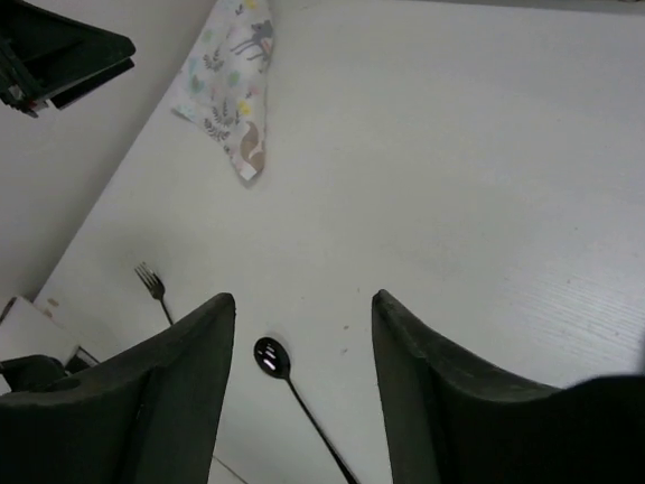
Question: distance camera the spoon seen at x=295, y=397
Answer: 20.2 inches

Question: What's the distance from my viewpoint to point x=10, y=242?
Answer: 28.0 inches

